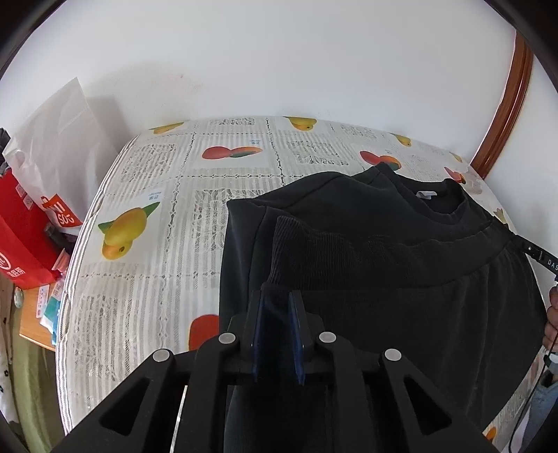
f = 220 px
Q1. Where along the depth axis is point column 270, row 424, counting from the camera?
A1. 8.8 cm

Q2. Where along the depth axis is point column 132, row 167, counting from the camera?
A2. 24.5 cm

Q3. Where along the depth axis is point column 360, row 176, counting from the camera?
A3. 24.6 cm

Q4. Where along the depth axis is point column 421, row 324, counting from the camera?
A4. 13.7 cm

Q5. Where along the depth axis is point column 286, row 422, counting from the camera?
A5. 9.0 cm

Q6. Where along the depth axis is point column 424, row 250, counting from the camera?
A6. 18.1 cm

